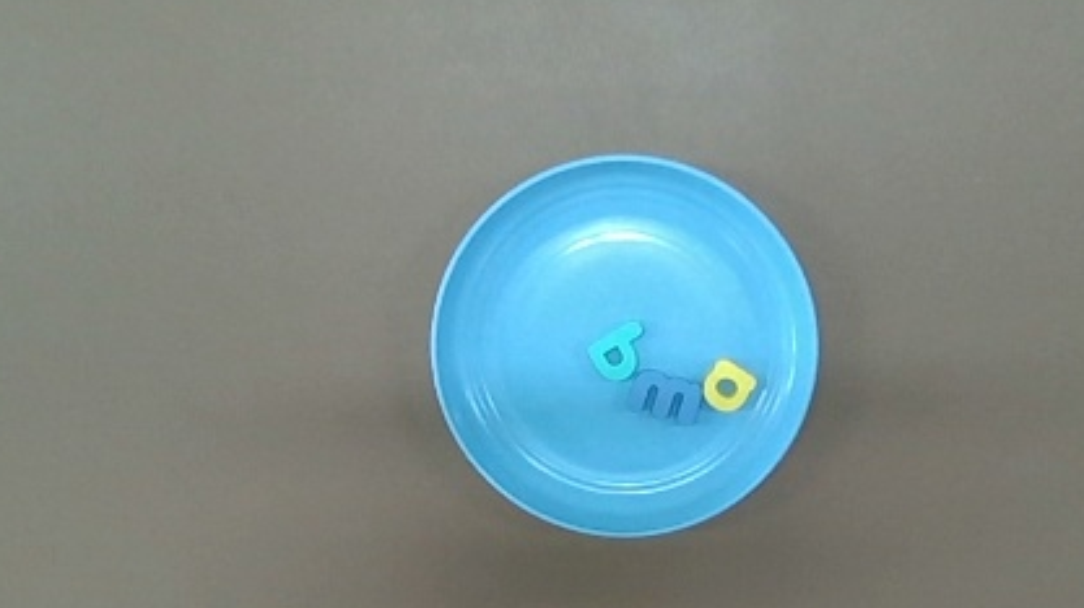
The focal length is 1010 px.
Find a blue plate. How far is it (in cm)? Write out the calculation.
Location: (625, 323)
Edges: (432, 346), (817, 346)
Span in the image = 817 - 432 = 385 px
Physical span: about 19.5 cm
Distance from the camera = focal length * physical span / span in the image = 1010 * 19.5 / 385 = 51.2 cm
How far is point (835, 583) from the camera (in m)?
0.559
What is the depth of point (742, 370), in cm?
52.3
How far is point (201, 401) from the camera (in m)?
0.558
